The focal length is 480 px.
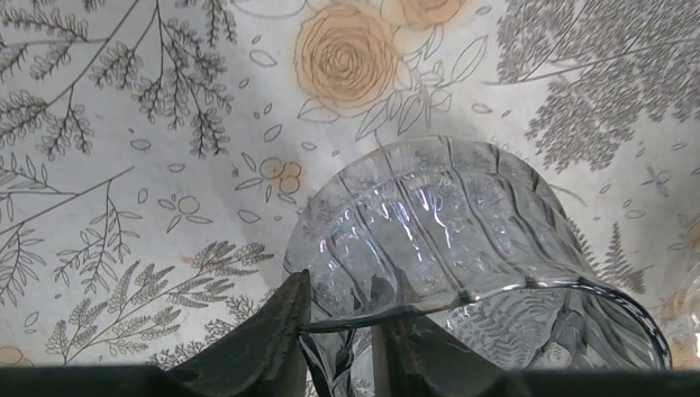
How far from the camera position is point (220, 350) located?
8.4cm

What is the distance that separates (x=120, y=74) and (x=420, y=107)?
0.11 m

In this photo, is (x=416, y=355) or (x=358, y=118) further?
(x=358, y=118)

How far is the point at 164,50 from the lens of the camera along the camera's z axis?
0.17 m

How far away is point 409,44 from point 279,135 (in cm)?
6.1

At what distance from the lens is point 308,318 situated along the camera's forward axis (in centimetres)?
12.1

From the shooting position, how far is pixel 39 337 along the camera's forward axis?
0.676 ft

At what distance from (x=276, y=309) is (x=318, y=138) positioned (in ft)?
0.33

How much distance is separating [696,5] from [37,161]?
0.27m

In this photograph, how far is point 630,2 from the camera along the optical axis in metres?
0.20

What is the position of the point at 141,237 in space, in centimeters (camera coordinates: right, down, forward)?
(-8.6, 1.6, 19.8)

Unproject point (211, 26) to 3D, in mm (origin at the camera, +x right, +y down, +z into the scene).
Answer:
(-49, -61, 175)

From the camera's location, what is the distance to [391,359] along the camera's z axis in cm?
9.0

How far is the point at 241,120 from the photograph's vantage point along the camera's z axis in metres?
0.19

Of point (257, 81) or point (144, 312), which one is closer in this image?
point (257, 81)

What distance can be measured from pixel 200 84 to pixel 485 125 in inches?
4.52

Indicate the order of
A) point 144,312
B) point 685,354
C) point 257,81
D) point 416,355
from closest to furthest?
1. point 416,355
2. point 257,81
3. point 144,312
4. point 685,354

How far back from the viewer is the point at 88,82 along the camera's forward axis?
0.575 ft

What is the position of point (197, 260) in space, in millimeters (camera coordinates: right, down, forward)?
(-65, 26, 205)

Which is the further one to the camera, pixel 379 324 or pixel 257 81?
pixel 257 81

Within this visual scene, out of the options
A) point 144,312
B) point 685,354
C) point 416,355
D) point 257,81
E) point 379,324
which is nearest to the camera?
point 416,355

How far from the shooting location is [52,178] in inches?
7.26

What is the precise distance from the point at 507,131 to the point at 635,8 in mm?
69
